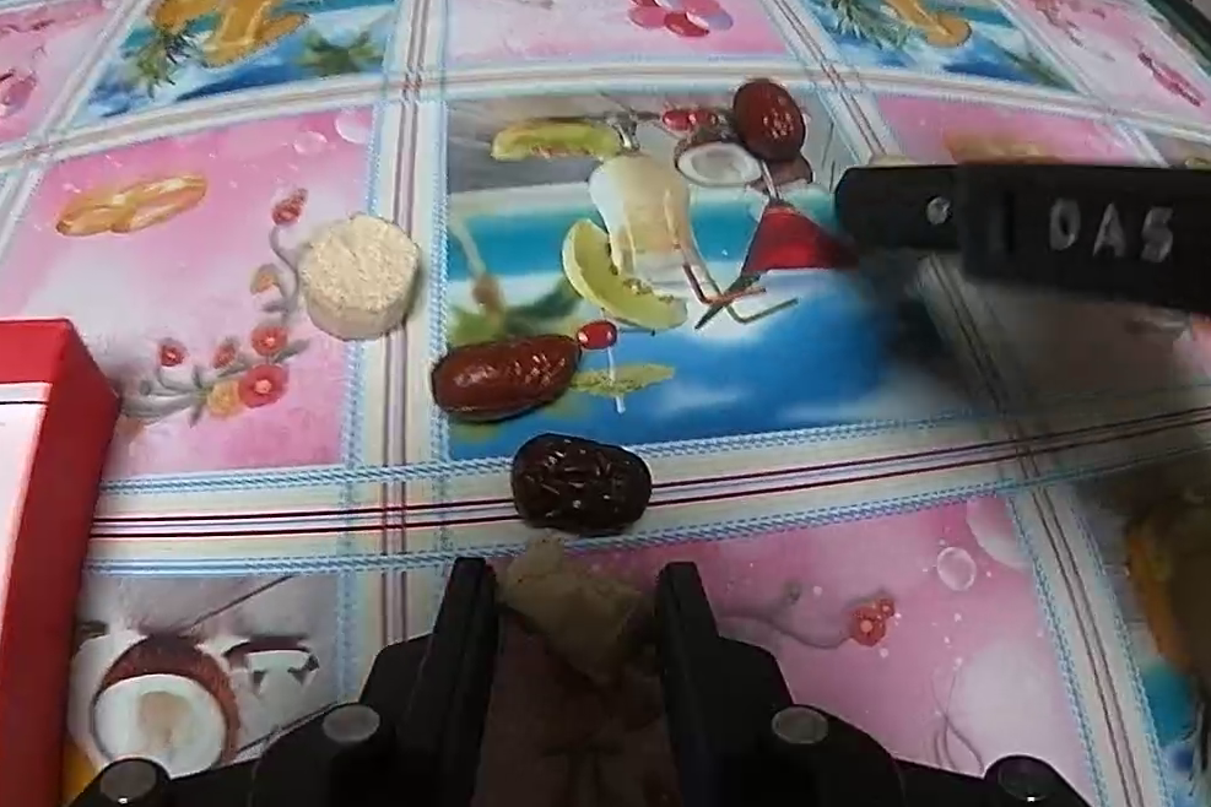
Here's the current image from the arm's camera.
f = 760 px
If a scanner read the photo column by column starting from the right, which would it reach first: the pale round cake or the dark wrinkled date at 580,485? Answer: the dark wrinkled date
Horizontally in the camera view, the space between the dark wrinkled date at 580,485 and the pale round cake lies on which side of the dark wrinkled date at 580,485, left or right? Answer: left
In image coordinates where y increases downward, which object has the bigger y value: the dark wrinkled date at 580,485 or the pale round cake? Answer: the dark wrinkled date
